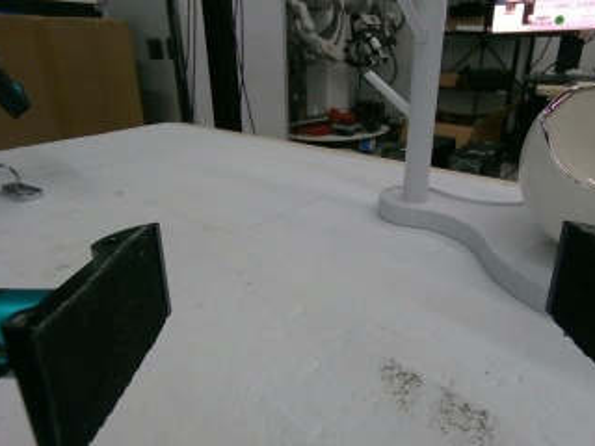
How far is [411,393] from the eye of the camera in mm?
165

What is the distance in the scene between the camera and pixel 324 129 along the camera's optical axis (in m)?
2.99

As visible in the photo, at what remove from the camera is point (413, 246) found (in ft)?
0.93

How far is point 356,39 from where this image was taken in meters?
2.91

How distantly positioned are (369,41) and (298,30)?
1.803 ft

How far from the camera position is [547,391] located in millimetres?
161

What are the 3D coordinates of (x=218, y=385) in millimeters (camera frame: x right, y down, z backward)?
(-34, 70, -174)

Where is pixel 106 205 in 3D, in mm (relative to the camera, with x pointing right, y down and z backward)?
(-174, -16, -375)

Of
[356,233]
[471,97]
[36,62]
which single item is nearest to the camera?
[356,233]

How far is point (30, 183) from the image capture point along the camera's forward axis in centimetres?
43.8

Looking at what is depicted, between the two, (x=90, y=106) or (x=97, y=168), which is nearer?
(x=97, y=168)

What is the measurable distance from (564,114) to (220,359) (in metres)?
0.25

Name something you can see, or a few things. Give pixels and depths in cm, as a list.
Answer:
- carabiner (10, 183): 43.1 cm

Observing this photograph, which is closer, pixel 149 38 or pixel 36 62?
pixel 36 62

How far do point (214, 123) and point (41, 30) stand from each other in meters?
0.77

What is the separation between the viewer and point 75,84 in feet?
5.82

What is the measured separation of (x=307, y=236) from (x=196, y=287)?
9.3cm

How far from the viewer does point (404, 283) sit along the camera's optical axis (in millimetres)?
239
